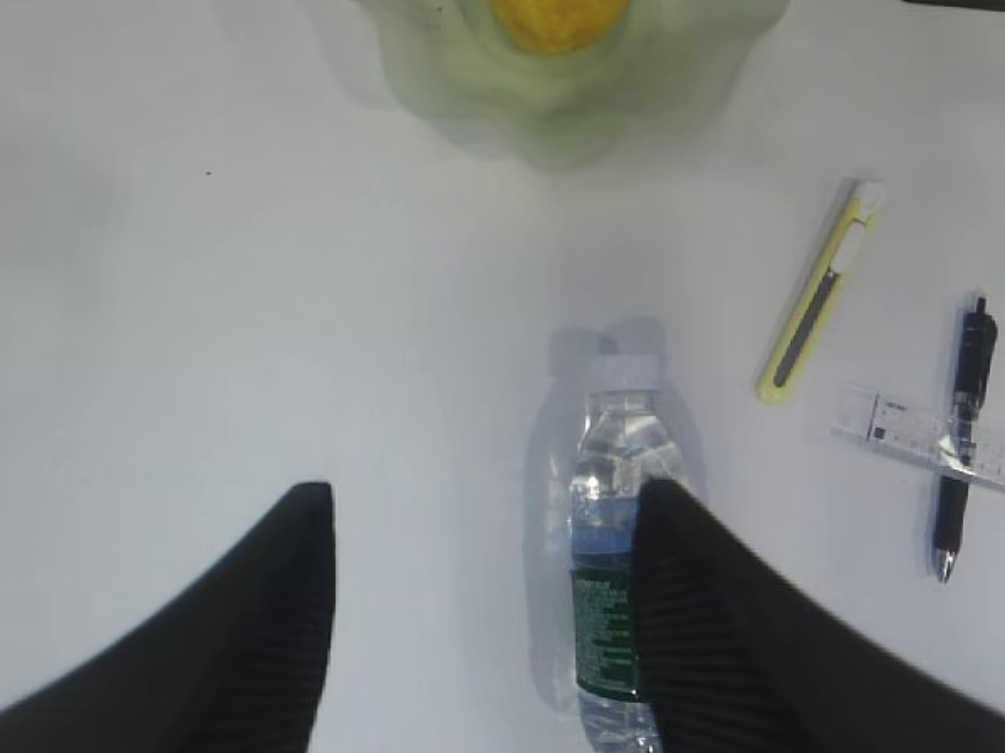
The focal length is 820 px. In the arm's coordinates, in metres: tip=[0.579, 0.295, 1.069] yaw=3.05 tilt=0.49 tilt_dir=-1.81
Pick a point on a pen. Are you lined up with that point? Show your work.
Pen: pixel (980, 329)
Going straight down, the gripper lands at: (430, 462)
Offset right in the picture ≈ 0.283 m
Offset up in the picture ≈ 0.069 m
Picture right, in the arm's axes = (cos(yaw), sin(yaw)) = (cos(3.05), sin(3.05)) = (-0.996, 0.091)
Picture up, in the arm's axes = (-sin(yaw), cos(yaw)) = (-0.091, -0.996)
Move = offset right × picture right + offset up × picture up = 0.283 × (-0.996, 0.091) + 0.069 × (-0.091, -0.996) = (-0.288, -0.043) m
New position = tip + move = (0.579, 0.295) + (-0.288, -0.043) = (0.291, 0.252) m
Distance to move = √((-0.288)² + (-0.043)²) = 0.291 m
Lined up (within 0.02 m)? 0.291 ≥ 0.02, so no
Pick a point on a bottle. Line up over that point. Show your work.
Bottle: pixel (626, 446)
Going straight down, the gripper lands at: (430, 462)
Offset right in the picture ≈ 0.088 m
Offset up in the picture ≈ 0.009 m
Picture right, in the arm's axes = (cos(yaw), sin(yaw)) = (cos(3.05), sin(3.05)) = (-0.996, 0.091)
Picture up, in the arm's axes = (-sin(yaw), cos(yaw)) = (-0.091, -0.996)
Move = offset right × picture right + offset up × picture up = 0.088 × (-0.996, 0.091) + 0.009 × (-0.091, -0.996) = (-0.088, -0.001) m
New position = tip + move = (0.579, 0.295) + (-0.088, -0.001) = (0.491, 0.294) m
Distance to move = √((-0.088)² + (-0.001)²) = 0.088 m
Lined up already (within 0.02 m)? 0.088 ≥ 0.02, so no
